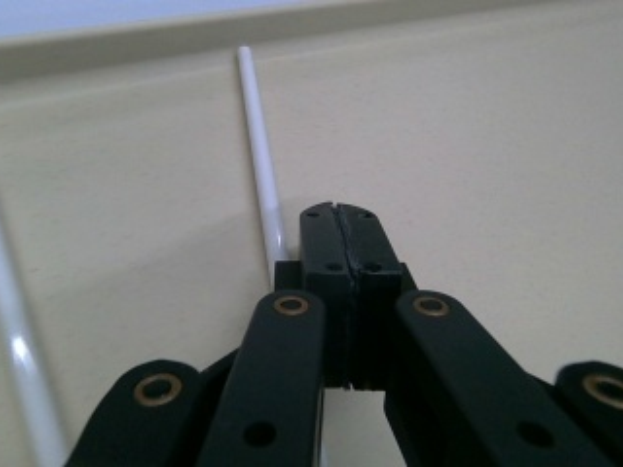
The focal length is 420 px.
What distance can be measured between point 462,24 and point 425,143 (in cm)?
6.6

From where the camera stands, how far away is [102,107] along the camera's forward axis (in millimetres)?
107

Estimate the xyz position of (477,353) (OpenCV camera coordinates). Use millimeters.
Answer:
(24, 17, 62)

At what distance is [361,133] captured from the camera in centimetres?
13.5

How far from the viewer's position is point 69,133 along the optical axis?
0.334ft

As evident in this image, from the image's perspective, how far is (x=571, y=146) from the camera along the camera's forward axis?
0.551ft

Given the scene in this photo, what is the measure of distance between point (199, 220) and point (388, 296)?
0.052m

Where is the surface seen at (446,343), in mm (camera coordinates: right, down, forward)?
(20, 17, 64)

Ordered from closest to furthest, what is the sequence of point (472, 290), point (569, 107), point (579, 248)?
point (472, 290) → point (579, 248) → point (569, 107)

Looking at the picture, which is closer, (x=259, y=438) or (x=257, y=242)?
(x=259, y=438)

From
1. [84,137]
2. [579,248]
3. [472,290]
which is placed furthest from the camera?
[579,248]

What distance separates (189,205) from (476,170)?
3.80 inches

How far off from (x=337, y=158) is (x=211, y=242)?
0.047 meters

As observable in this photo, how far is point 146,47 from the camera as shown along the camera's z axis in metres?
0.113

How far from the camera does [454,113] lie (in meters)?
0.153

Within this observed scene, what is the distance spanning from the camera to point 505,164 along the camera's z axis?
0.152 meters

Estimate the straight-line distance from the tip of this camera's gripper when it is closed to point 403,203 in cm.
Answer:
3.2

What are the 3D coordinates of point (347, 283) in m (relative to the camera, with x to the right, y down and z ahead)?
(0.006, 0.009, 0.078)

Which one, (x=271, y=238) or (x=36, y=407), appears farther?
(x=271, y=238)

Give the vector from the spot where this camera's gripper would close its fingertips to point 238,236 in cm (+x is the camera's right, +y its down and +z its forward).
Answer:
(-2.4, -0.1, -0.4)

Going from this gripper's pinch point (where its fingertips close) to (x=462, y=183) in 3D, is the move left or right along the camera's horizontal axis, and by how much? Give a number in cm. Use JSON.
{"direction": "right", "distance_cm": 4.5}

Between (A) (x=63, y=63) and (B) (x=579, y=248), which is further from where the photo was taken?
(B) (x=579, y=248)

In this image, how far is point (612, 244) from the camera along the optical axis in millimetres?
154

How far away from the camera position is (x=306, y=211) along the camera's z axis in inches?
4.48

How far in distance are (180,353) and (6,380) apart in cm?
3.3

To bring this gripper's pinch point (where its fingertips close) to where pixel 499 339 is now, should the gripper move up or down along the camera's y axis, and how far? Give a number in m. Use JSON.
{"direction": "down", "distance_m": 0.028}

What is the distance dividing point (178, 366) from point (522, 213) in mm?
127
